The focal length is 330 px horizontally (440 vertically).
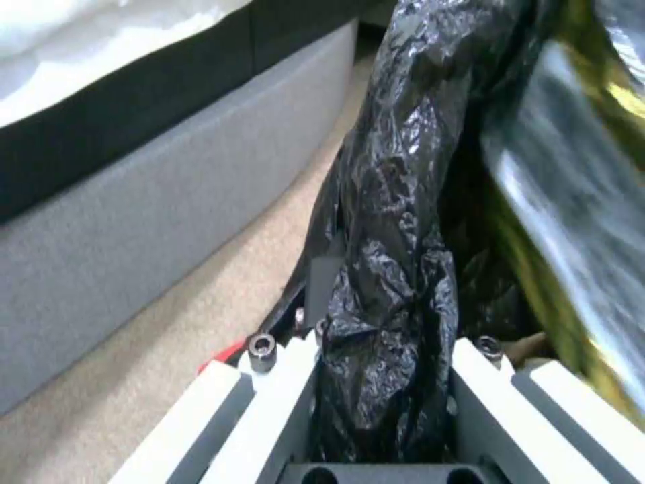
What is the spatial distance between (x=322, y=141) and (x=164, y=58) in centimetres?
46.5

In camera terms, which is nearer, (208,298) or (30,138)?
(30,138)

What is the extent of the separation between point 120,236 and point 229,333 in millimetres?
170

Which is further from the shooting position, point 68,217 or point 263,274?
point 263,274

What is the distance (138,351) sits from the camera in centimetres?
44.9

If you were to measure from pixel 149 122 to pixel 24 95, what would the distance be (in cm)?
15.6

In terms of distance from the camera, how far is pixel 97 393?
412 mm

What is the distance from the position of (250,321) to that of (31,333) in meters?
0.25

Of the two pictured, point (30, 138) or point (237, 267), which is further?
point (237, 267)

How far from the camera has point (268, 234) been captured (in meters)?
0.61

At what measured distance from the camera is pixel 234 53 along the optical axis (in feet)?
1.65

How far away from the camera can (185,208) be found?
48.9 cm

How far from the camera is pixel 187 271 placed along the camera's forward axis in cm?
53.1

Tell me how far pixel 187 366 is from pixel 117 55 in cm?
28.7

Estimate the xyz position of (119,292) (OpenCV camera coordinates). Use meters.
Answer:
(-0.278, 0.050, 0.445)

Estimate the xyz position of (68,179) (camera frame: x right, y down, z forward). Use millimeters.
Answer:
(-272, -51, 347)

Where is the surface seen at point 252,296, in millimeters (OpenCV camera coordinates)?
(-112, 61, 514)

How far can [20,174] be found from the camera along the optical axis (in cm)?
30.6

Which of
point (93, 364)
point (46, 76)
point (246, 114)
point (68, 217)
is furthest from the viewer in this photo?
point (246, 114)

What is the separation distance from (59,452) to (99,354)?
9.8cm

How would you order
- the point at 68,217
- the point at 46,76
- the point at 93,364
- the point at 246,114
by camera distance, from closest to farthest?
the point at 46,76 → the point at 68,217 → the point at 93,364 → the point at 246,114

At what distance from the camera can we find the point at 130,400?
0.41 meters

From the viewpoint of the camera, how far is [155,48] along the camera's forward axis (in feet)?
1.16
